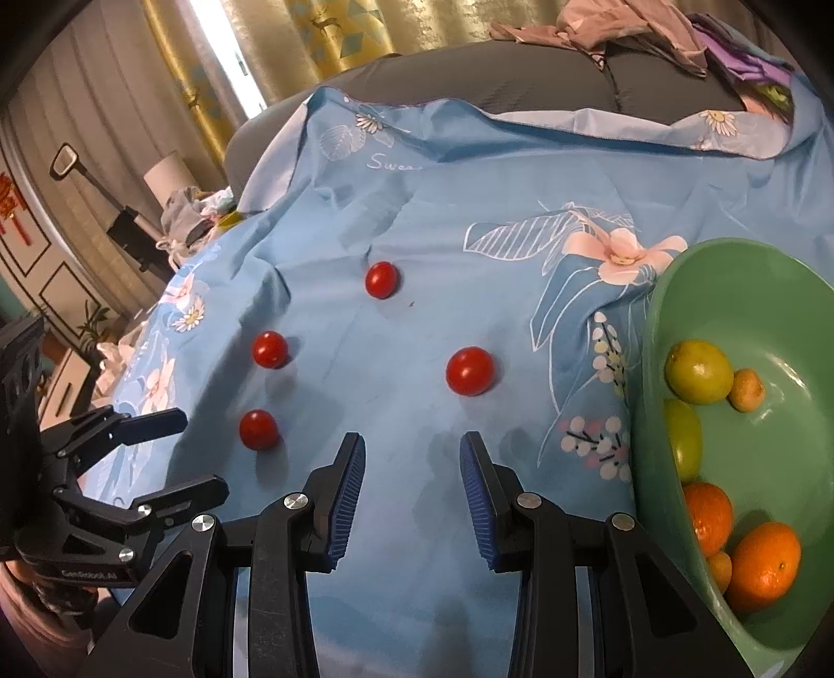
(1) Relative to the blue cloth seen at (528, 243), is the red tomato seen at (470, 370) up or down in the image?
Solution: Down.
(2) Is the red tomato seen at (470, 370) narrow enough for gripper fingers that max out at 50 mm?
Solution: Yep.
